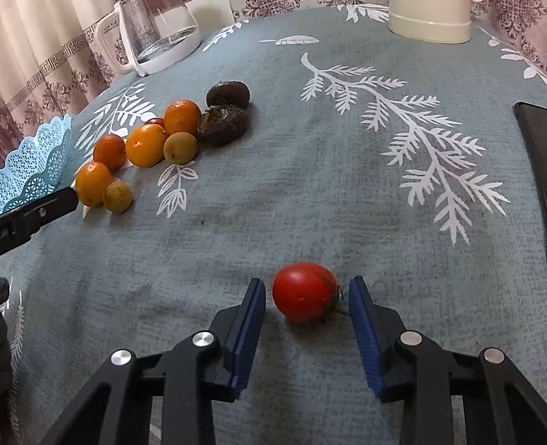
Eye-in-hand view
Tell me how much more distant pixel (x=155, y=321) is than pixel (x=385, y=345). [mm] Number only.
68

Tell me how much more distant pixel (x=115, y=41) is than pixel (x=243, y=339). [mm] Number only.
494

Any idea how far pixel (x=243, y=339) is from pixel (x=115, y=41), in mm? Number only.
851

